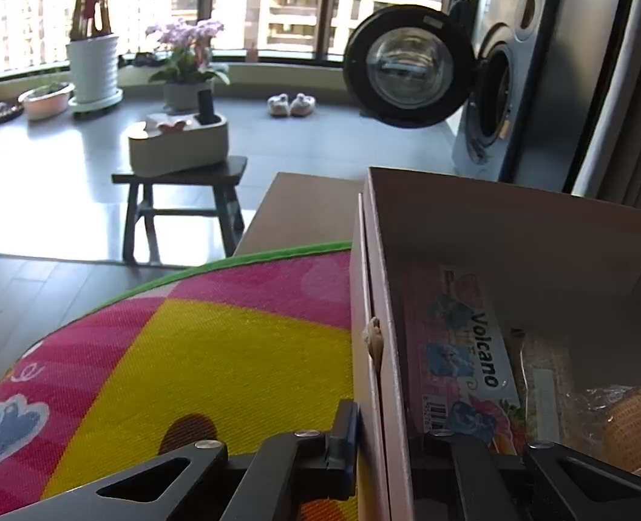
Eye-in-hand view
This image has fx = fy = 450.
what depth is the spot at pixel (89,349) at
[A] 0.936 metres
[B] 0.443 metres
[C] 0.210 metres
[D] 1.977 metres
C
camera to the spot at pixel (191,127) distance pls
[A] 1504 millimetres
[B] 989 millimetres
B
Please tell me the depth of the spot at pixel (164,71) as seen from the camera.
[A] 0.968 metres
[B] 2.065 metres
B
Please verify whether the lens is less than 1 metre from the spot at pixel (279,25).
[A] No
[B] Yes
A
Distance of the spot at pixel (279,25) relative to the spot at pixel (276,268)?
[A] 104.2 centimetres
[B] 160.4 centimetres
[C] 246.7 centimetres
C
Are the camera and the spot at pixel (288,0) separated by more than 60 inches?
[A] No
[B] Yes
B
